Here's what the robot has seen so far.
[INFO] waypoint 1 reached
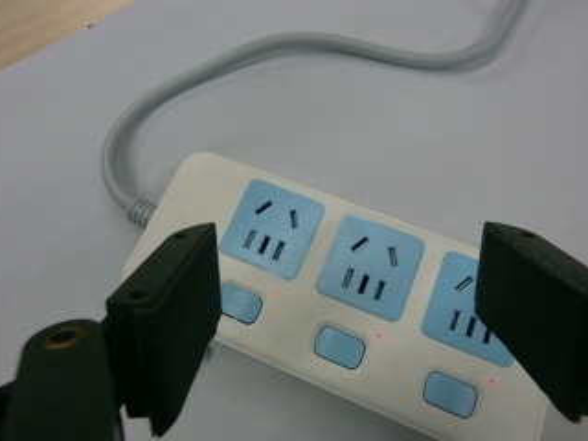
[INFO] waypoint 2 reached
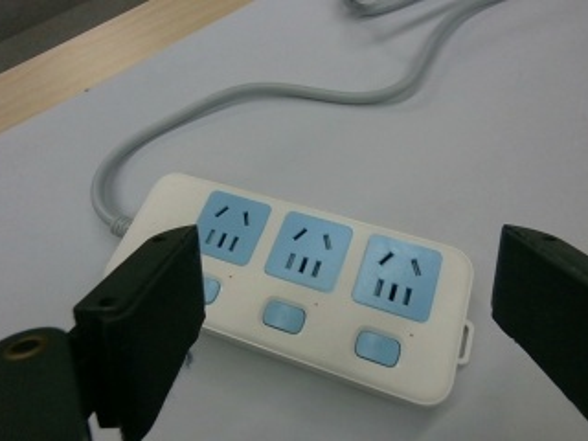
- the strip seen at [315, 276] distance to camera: 182 millimetres.
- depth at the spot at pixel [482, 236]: 212 millimetres.
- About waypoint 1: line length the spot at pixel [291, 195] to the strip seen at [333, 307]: 49 millimetres.
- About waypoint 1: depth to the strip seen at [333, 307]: 150 millimetres.
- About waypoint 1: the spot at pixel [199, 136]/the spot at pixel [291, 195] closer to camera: The spot at pixel [291, 195].
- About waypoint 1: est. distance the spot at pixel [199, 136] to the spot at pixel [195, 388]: 124 millimetres.
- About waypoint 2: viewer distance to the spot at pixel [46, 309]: 223 millimetres.
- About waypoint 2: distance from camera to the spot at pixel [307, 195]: 237 millimetres.
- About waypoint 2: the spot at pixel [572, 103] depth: 248 millimetres.
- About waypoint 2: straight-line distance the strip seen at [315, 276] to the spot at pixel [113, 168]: 157 millimetres.
